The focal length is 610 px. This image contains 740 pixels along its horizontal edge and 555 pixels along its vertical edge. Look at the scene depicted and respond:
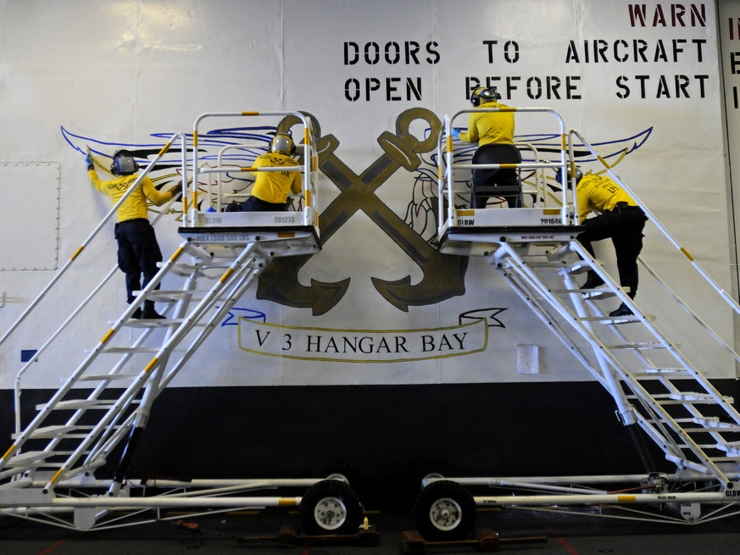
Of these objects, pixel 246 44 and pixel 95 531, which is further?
pixel 246 44

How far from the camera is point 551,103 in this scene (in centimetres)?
774

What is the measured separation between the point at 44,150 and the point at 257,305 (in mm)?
3284

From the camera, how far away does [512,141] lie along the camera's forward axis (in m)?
6.66

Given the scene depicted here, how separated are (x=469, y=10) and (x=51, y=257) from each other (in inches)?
240

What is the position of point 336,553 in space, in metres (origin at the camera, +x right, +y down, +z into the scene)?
(-0.31, 2.58, 5.72)

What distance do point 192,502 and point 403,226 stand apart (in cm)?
388

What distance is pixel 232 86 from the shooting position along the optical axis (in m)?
7.75

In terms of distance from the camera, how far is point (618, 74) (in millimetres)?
7791

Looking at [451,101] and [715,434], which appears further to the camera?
[451,101]

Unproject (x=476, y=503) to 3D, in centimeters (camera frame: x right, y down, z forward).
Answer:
(105, 222, 597)

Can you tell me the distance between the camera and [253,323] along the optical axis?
7477 millimetres

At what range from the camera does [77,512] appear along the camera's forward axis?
606 cm

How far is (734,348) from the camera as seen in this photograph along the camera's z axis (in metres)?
7.48

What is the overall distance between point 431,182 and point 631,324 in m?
3.04

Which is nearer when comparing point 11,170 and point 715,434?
point 715,434

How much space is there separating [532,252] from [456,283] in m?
0.99

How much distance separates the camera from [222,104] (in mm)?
7718

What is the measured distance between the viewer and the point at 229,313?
7516 mm

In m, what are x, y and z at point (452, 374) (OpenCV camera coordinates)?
(1.00, 1.18, 7.39)

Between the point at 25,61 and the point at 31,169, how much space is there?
1389 mm
